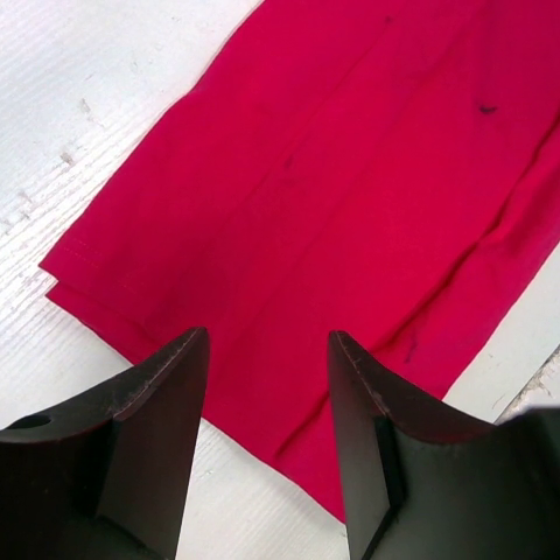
Suppose you drive the end effector forward by 0.065 m. Would you still come up short of the crimson cloth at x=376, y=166? (Y/N)
Y
Does the end effector have to travel left to line up with the crimson cloth? (Y/N)
N
